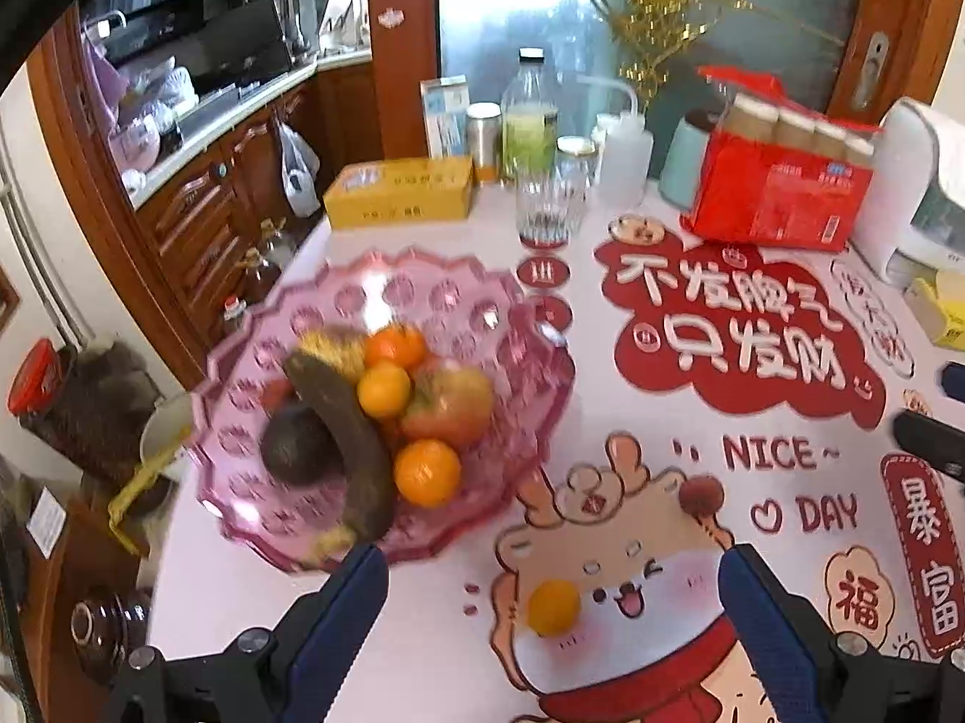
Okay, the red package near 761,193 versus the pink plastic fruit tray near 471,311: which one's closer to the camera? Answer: the pink plastic fruit tray
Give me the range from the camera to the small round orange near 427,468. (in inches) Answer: about 9.9 inches
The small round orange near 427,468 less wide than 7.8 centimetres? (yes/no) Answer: yes
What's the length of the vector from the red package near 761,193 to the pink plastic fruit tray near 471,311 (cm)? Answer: about 38.2 centimetres
